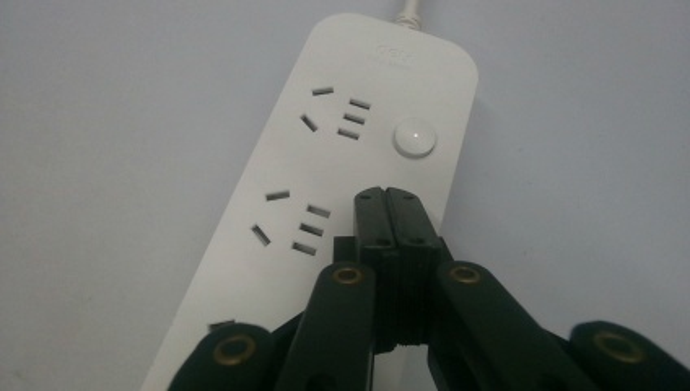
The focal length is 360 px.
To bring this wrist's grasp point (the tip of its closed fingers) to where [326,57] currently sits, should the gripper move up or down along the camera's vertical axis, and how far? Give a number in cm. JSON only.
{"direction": "up", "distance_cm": 5.8}

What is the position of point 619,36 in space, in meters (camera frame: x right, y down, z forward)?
(0.142, -0.082, 0.181)

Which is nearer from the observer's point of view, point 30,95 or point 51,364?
point 51,364

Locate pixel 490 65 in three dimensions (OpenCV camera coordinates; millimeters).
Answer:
(71, -63, 172)

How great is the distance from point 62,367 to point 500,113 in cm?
20.2

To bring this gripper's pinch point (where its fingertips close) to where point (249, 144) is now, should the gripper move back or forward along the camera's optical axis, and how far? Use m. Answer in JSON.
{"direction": "forward", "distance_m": 0.042}

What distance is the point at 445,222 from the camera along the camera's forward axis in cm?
14.6

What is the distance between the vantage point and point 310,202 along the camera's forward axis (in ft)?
0.372

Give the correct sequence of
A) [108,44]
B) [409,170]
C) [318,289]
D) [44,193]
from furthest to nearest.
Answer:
[108,44]
[44,193]
[409,170]
[318,289]

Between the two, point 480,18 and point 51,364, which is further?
point 480,18

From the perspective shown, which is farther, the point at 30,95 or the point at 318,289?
the point at 30,95

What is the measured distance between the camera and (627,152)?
16.0 cm

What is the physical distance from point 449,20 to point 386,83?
8.1cm

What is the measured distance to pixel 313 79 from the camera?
0.129 meters

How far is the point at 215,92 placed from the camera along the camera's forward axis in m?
0.162

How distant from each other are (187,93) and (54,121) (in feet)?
0.189

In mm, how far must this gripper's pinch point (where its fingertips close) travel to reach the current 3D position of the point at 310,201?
20

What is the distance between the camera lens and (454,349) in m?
0.064

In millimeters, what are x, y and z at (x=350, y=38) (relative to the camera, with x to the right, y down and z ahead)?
(2, -60, 135)

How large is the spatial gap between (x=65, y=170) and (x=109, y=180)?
0.019m

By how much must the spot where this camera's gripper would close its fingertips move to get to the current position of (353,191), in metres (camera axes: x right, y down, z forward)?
(-0.006, -0.008, 0.003)

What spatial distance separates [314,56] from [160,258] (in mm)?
97

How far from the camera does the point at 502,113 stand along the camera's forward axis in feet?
0.538

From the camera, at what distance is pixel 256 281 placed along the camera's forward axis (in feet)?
0.345

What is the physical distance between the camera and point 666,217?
0.495ft

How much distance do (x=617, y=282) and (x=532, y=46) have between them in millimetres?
117

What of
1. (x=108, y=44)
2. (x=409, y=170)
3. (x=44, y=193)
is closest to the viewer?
(x=409, y=170)
